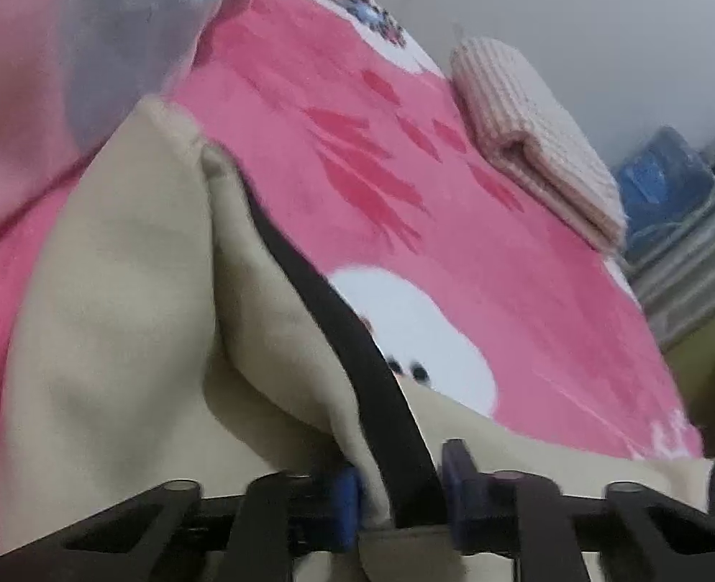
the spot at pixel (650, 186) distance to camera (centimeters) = 140
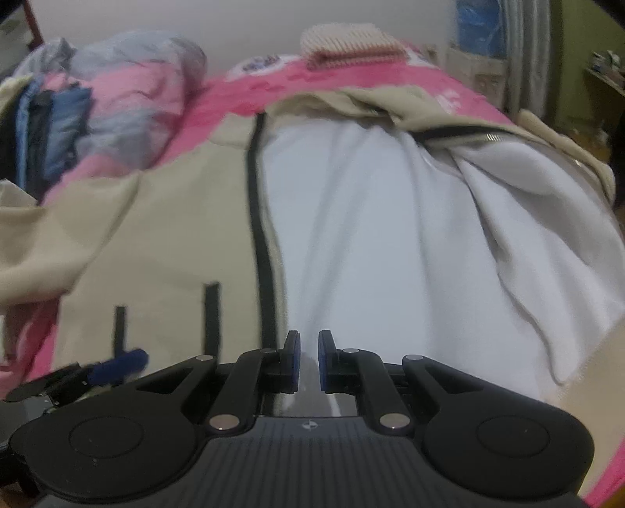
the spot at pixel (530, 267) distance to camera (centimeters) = 18
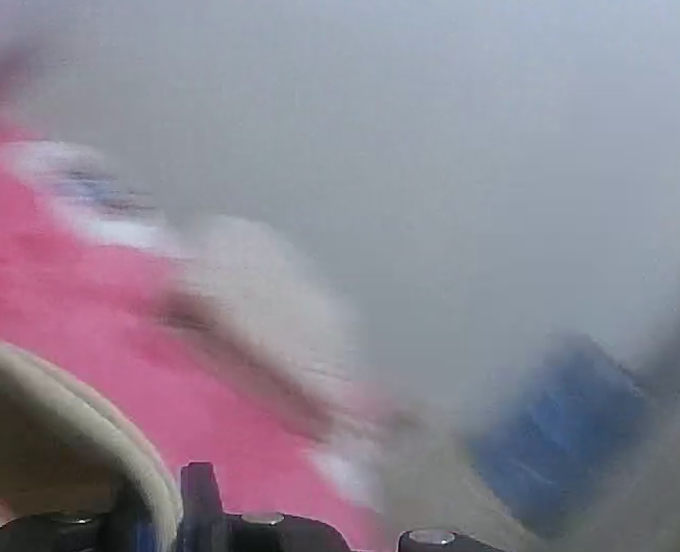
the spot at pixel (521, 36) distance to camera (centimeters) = 156
